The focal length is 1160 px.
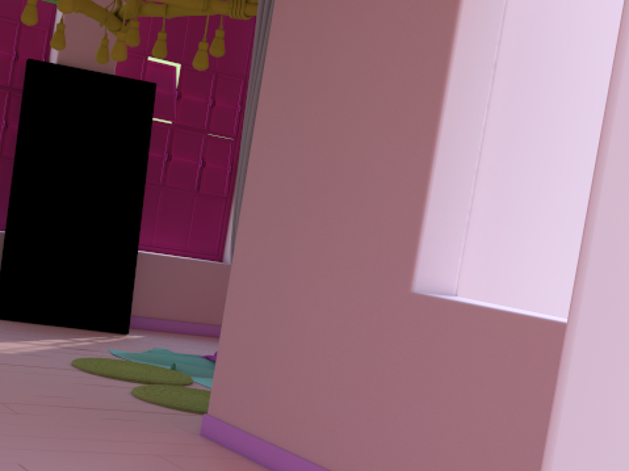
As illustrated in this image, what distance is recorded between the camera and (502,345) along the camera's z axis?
4210 millimetres

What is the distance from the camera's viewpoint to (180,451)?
5313mm

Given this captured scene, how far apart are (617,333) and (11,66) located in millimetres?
9484

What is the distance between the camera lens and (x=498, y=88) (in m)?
4.93

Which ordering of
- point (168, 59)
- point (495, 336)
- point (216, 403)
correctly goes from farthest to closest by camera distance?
point (168, 59) → point (216, 403) → point (495, 336)

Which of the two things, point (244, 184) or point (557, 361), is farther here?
point (244, 184)

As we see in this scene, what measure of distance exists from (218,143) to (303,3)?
5577 millimetres

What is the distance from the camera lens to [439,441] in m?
4.40

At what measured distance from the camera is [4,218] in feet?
32.7

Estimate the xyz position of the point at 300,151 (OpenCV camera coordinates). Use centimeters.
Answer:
(-7, -39, 546)

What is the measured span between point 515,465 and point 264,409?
162cm

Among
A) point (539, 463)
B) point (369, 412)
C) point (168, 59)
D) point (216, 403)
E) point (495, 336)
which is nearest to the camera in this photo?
point (539, 463)

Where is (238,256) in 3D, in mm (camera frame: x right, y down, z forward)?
(-380, 105, 5792)

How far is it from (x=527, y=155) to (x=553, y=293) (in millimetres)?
632

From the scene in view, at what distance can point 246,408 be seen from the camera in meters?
5.54

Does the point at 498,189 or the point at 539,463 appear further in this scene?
the point at 498,189

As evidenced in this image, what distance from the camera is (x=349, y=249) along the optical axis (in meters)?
5.04

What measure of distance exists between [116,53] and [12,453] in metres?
3.00

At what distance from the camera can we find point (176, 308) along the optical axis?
1075 centimetres

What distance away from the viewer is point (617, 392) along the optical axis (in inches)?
38.0

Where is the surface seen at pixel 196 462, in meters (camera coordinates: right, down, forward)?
(-0.53, 1.01, 5.14)

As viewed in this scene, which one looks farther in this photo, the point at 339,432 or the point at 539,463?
the point at 339,432

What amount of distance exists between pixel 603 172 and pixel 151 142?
389 inches
